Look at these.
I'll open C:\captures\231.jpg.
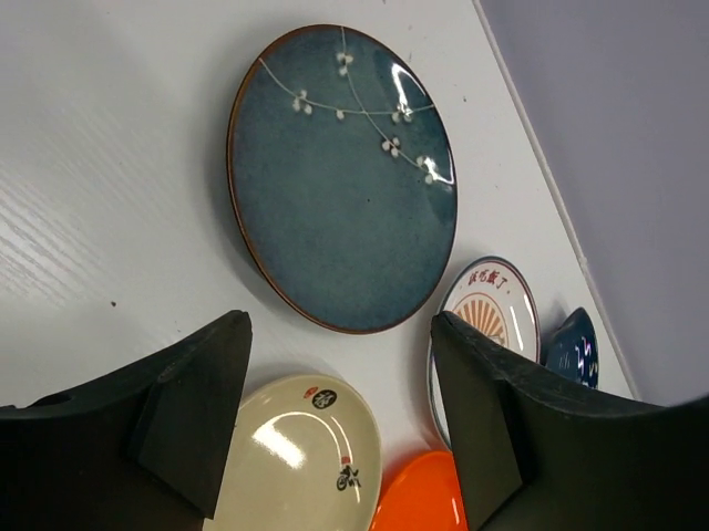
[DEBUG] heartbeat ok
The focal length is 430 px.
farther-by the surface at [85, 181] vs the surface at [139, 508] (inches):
5.3
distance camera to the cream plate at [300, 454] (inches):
11.3
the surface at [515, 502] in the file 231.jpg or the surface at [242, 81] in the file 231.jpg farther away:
surface at [242, 81] in the file 231.jpg
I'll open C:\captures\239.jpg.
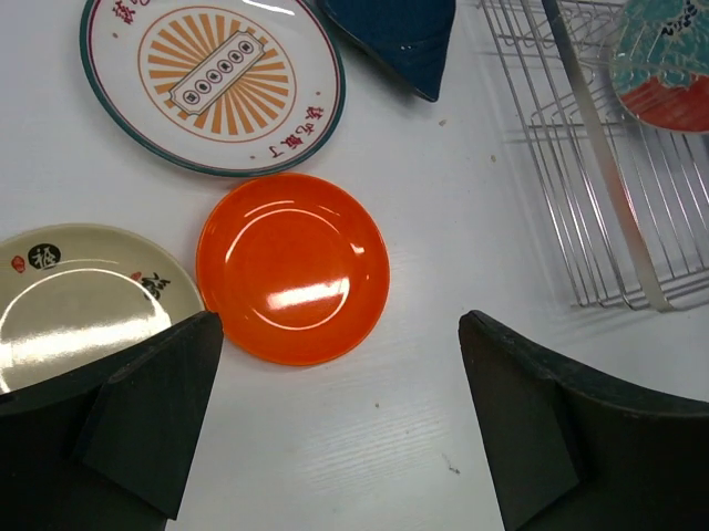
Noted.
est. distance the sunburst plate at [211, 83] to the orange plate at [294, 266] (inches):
6.4
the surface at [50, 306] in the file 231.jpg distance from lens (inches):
7.8
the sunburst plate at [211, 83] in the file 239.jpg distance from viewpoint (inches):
13.7
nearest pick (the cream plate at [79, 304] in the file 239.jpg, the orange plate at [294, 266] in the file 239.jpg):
cream plate
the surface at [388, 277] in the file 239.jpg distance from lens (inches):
14.1
